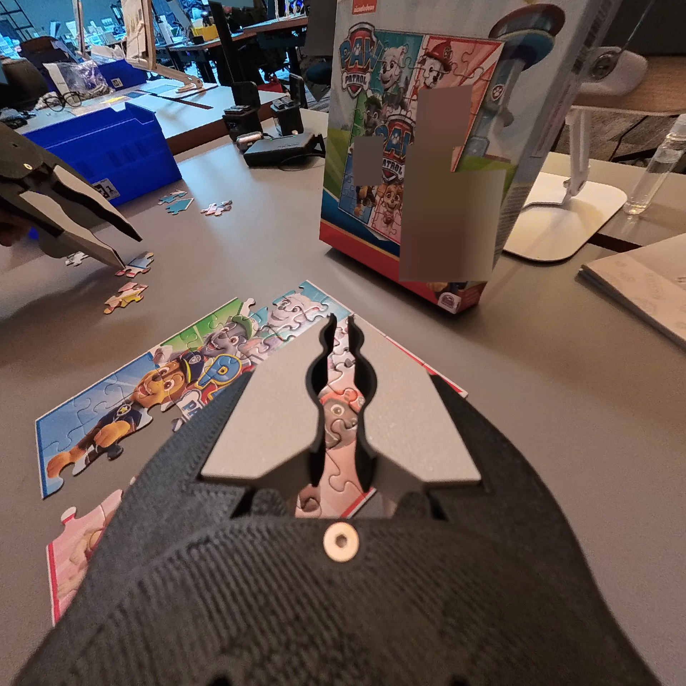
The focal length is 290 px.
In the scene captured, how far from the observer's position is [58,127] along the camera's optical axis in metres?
0.547

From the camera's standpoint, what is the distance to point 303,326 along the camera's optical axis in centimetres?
26.6

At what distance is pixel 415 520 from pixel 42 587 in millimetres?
244

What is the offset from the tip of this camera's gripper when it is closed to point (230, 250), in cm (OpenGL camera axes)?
(-14.3, 10.3, -21.5)

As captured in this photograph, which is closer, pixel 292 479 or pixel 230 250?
pixel 292 479

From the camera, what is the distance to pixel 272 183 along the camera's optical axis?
47.9 centimetres

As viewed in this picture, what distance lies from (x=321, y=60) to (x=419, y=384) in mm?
3580

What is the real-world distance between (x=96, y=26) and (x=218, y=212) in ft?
21.936

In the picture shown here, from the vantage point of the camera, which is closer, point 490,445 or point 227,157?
point 490,445

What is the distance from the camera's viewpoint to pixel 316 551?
0.049 m

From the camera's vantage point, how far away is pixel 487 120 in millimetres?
170

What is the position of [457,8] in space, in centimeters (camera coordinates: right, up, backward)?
(6.5, 19.0, -16.4)

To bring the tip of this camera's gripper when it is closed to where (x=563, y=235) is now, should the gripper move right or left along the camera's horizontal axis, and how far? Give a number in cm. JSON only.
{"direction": "right", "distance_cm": 21.7}

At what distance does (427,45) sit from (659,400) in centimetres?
26.5

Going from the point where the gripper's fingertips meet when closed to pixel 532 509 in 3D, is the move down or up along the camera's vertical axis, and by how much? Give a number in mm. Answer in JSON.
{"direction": "down", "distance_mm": 48}

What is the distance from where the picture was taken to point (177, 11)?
315.6 centimetres

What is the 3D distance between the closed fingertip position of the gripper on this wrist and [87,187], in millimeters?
400

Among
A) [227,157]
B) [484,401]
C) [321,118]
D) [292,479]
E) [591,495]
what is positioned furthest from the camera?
[321,118]

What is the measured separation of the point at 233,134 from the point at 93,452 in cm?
69.7

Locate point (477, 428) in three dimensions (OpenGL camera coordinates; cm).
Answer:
(3.5, -2.2, -7.6)

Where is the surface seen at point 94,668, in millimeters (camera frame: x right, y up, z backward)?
(-32, -42, -38)

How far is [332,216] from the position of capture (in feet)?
0.973

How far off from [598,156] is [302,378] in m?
2.548

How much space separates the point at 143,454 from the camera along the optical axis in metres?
0.210

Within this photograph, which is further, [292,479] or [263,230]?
[263,230]

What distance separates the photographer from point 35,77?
0.246 metres

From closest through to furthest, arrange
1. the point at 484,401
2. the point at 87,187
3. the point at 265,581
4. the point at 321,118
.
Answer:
the point at 265,581, the point at 484,401, the point at 87,187, the point at 321,118
